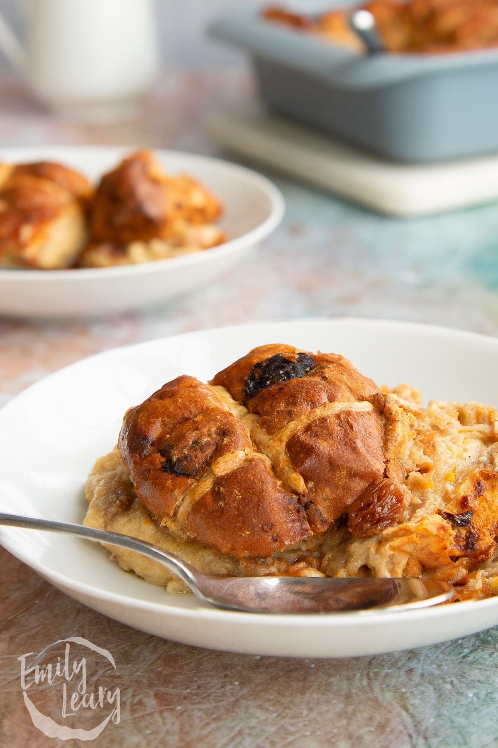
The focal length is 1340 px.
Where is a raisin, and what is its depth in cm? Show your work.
Location: (277, 371)
Endpoints: (245, 384), (312, 358)
Size in pixels = √((312 - 245)² + (384 - 358)²) = 72 px
Physical size ≈ 2.1 cm
Distance from the camera = focal length × physical size / size in pixels = 1340 × 2.1 / 72 = 39.1 cm
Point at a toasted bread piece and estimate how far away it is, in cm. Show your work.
Location: (147, 202)
Endpoints: (92, 207), (214, 198)
Size in pixels = √((214 - 92)² + (207 - 198)²) = 122 px
Physical size ≈ 5.7 cm
Distance from the camera = focal length × physical size / size in pixels = 1340 × 5.7 / 122 = 62.6 cm
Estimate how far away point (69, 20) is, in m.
0.88
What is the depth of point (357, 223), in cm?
74.5
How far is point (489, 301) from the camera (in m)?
0.61
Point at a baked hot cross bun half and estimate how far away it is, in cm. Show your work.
Location: (255, 450)
Endpoints: (132, 479), (383, 421)
Size in pixels = √((383 - 132)² + (479 - 421)²) = 258 px
Physical size ≈ 7.1 cm
Distance from the camera = focal length × physical size / size in pixels = 1340 × 7.1 / 258 = 36.9 cm
